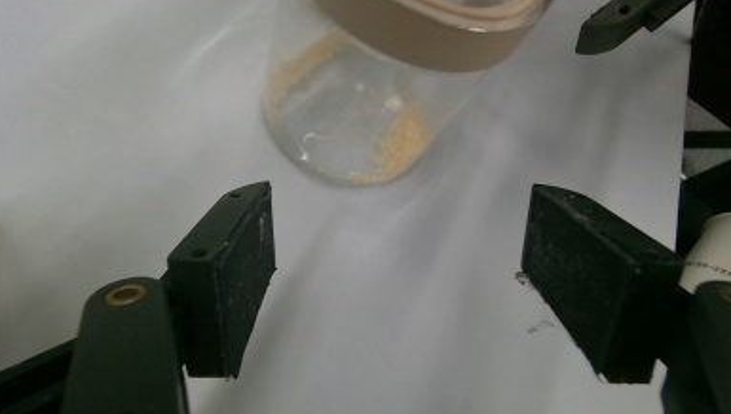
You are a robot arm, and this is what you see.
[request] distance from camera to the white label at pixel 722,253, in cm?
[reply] 23.0
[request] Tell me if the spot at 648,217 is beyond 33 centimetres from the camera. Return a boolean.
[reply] false
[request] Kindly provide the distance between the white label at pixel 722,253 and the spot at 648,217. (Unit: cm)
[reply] 4.1
